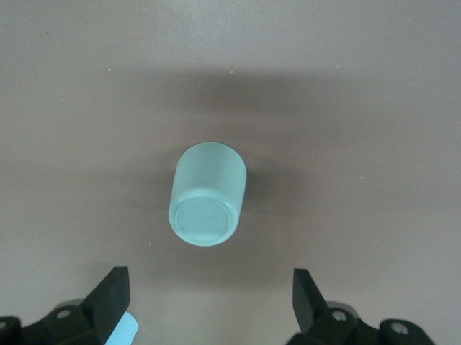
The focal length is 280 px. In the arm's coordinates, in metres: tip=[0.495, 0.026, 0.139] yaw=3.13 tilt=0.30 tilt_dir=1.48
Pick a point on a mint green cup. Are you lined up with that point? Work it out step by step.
Mint green cup: at (210, 176)
Where the gripper would land: (219, 216)
Gap right in the picture ≈ -0.007 m
Gap up in the picture ≈ 0.025 m
Picture right, in the arm's axes = (cos(yaw), sin(yaw)) = (cos(3.13), sin(3.13)) = (-1.000, 0.012)
Picture up, in the arm's axes = (-sin(yaw), cos(yaw)) = (-0.012, -1.000)
Move = gap right × picture right + gap up × picture up = -0.007 × (-1.000, 0.012) + 0.025 × (-0.012, -1.000) = (0.007, -0.025) m
Target = tip + move = (0.495, 0.026) + (0.007, -0.025) = (0.502, 0.001) m
Length of the move = √(0.007² + (-0.025)²) = 0.026 m
Lined up (within 0.02 m)? 0.026 ≥ 0.02, so no
